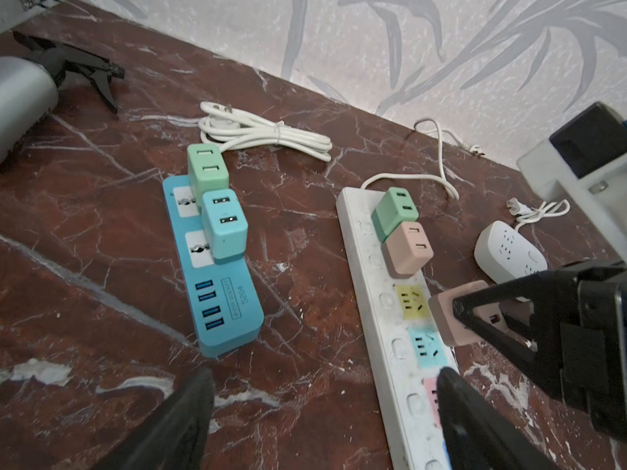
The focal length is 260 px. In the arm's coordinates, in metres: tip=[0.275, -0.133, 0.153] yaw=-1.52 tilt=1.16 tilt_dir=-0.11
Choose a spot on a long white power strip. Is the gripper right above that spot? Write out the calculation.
Long white power strip: pixel (408, 353)
Where the gripper would land: (254, 423)
Gap right in the image ≈ 0.126 m
Gap up in the image ≈ 0.050 m
Image right, in the arm's axes = (cos(yaw), sin(yaw)) = (cos(-1.52), sin(-1.52)) = (0.051, -0.999)
Image up, in the arm's axes = (-sin(yaw), cos(yaw)) = (0.999, 0.051)
Move = gap right × image right + gap up × image up = 0.126 × (0.051, -0.999) + 0.050 × (0.999, 0.051) = (0.056, -0.123) m
New position = tip + move = (0.275, -0.133) + (0.056, -0.123) = (0.331, -0.256) m
Length of the move = √(0.056² + (-0.123)²) = 0.135 m
Lined up (within 0.02 m)? 0.135 ≥ 0.02, so no
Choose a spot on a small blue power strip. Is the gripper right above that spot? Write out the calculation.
Small blue power strip: pixel (223, 299)
Where the gripper would land: (254, 423)
Gap right in the image ≈ -0.042 m
Gap up in the image ≈ 0.074 m
Image right, in the arm's axes = (cos(yaw), sin(yaw)) = (cos(-1.52), sin(-1.52)) = (0.051, -0.999)
Image up, in the arm's axes = (-sin(yaw), cos(yaw)) = (0.999, 0.051)
Move = gap right × image right + gap up × image up = -0.042 × (0.051, -0.999) + 0.074 × (0.999, 0.051) = (0.072, 0.046) m
New position = tip + move = (0.275, -0.133) + (0.072, 0.046) = (0.347, -0.087) m
Length of the move = √(0.072² + 0.046²) = 0.085 m
Lined up (within 0.02 m)? 0.085 ≥ 0.02, so no
